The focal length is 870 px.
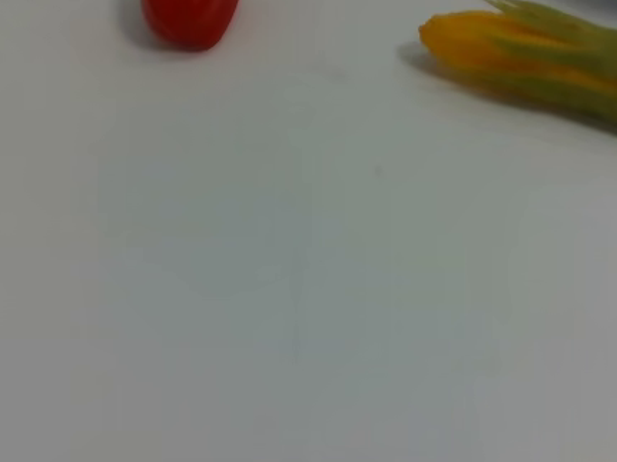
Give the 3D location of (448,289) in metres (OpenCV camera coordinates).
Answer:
(0.071, 0.030, 0.435)

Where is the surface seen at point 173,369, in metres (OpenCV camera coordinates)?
(-0.064, 0.066, 0.419)

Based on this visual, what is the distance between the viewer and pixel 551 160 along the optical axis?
485mm

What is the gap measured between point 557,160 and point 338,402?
0.193 m

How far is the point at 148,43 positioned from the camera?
1.884 feet

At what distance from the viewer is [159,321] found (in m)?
0.437

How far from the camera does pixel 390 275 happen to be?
444mm

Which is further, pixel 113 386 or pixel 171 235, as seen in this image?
pixel 171 235

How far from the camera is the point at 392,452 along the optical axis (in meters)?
0.384

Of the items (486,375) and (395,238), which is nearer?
(486,375)

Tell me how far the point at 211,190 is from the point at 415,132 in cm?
12.4

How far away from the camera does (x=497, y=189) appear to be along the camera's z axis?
0.474 m

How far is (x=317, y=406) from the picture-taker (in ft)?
1.314

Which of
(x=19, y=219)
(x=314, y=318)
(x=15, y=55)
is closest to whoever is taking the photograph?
(x=314, y=318)

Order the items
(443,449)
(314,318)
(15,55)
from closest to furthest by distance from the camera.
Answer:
(443,449)
(314,318)
(15,55)

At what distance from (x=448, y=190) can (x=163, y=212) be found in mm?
157

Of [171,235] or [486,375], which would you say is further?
[171,235]

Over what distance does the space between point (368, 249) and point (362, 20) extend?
0.627 ft

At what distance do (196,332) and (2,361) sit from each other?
9.3cm

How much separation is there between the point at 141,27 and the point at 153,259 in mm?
196

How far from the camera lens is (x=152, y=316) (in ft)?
1.440

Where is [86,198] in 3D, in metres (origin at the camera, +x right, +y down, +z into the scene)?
(-0.123, -0.018, 0.492)

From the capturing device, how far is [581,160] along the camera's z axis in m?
0.483
